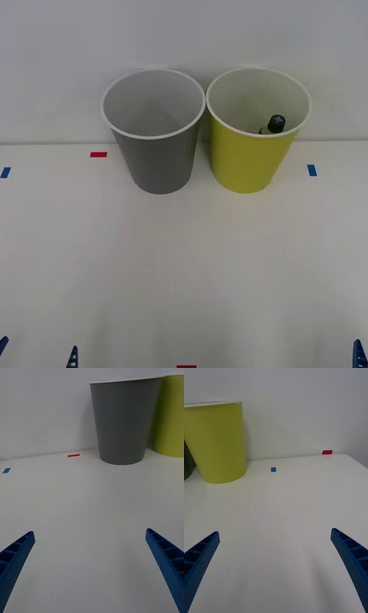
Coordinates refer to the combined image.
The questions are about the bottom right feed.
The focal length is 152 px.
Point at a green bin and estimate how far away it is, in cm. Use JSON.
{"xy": [216, 442], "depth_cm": 41.7}
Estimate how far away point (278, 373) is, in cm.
48.8
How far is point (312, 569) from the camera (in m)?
0.244
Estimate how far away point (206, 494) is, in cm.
44.7
